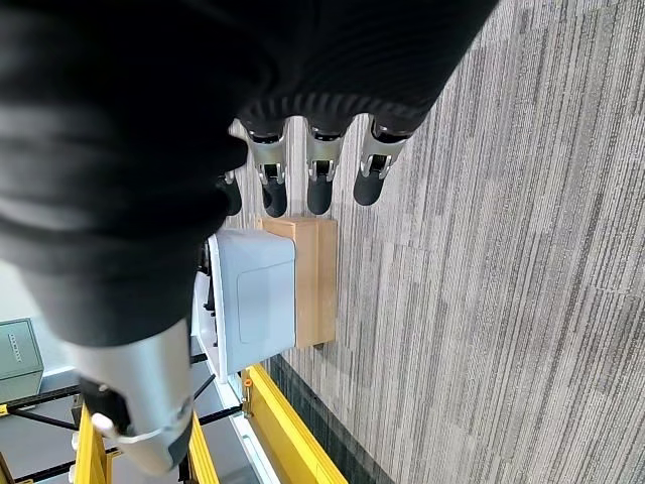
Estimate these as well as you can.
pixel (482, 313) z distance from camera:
0.64 m.
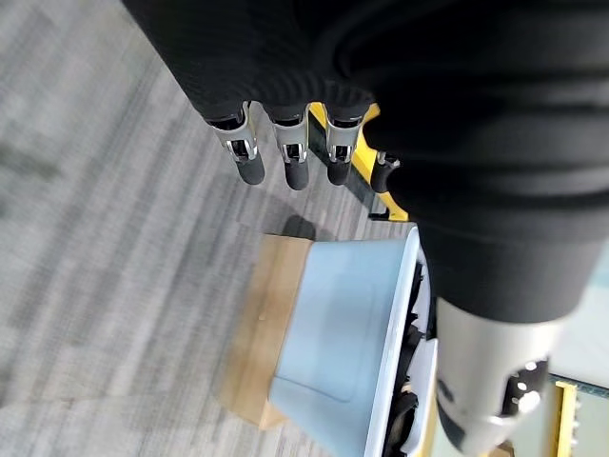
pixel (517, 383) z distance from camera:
0.07 m.
